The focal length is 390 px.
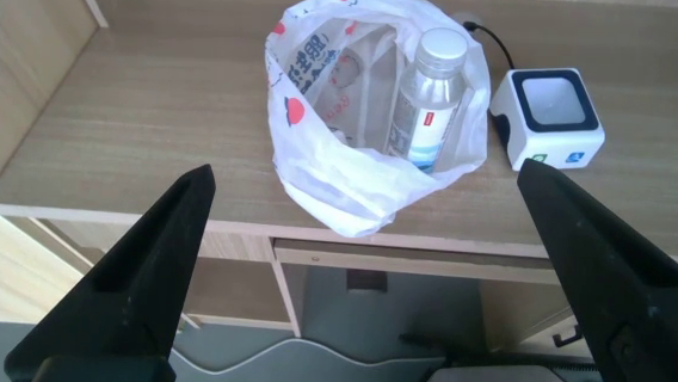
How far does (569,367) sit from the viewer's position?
102.0 cm

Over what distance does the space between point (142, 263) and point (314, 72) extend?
0.460 m

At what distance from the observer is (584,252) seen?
3.82 inches

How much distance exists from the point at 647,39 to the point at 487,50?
0.271 metres

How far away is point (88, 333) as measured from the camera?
7.1 centimetres

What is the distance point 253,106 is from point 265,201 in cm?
15.2

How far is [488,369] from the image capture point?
1.017 metres

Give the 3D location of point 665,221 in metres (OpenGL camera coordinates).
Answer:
(0.376, -0.035, -0.461)

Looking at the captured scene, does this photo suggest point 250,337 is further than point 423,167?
Yes

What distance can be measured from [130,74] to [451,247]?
498 mm

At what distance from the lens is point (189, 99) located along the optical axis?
53.3 cm

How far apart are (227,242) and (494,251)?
13.00 inches

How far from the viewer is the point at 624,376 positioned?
8.4 cm

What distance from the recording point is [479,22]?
0.654m

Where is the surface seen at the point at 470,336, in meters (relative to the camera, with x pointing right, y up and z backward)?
(0.353, -0.389, -1.060)

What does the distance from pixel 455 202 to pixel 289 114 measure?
216mm

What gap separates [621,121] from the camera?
54.7cm

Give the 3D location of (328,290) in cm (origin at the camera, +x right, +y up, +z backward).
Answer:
(-2.9, -28.2, -110.9)

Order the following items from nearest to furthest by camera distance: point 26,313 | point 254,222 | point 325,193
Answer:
point 325,193
point 254,222
point 26,313

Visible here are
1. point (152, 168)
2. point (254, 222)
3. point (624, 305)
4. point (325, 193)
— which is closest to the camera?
point (624, 305)

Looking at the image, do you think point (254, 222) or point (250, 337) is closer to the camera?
point (254, 222)

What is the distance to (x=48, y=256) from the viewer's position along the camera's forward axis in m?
0.584

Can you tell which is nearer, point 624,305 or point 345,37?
point 624,305
